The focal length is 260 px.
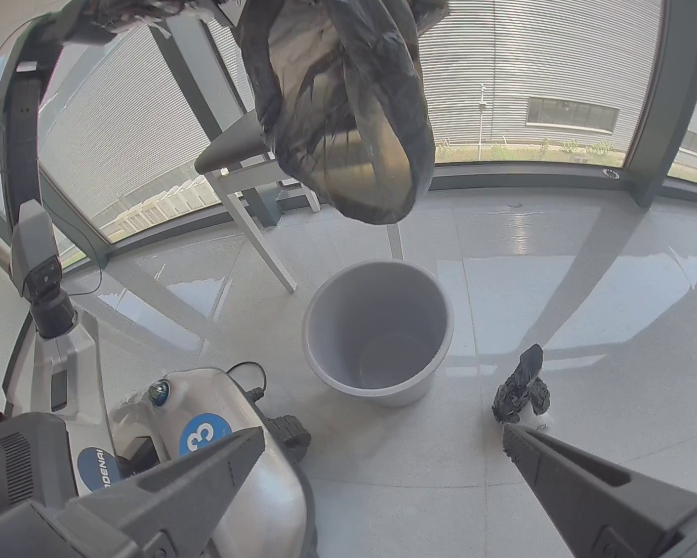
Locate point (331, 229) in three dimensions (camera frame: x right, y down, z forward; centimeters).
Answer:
(-6.0, -17.5, 89.6)

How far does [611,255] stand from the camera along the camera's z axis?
53.1 centimetres

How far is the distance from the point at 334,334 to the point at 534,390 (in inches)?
14.23

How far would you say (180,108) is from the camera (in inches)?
30.69

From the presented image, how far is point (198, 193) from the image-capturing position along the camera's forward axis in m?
1.102

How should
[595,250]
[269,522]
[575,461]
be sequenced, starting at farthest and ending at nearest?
[595,250] → [269,522] → [575,461]

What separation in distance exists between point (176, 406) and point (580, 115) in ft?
4.426

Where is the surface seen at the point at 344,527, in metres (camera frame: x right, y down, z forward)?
(-0.024, 0.482, 0.367)

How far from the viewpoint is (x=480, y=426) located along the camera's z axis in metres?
0.417

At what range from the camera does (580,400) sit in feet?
1.209

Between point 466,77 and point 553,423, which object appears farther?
point 466,77

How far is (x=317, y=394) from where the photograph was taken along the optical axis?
557 millimetres

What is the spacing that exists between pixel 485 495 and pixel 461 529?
7.9 cm

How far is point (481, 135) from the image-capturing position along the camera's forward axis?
0.767 meters

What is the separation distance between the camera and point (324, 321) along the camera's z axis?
439mm

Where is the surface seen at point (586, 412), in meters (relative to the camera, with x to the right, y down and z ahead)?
(0.490, 0.271, 0.349)

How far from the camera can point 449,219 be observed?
0.783 meters

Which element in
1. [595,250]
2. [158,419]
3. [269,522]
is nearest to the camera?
[269,522]

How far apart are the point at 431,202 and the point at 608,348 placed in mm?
695

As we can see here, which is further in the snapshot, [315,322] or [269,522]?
[315,322]

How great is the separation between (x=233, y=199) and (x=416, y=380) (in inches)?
19.38

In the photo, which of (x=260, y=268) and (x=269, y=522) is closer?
(x=269, y=522)

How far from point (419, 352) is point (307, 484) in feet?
1.166
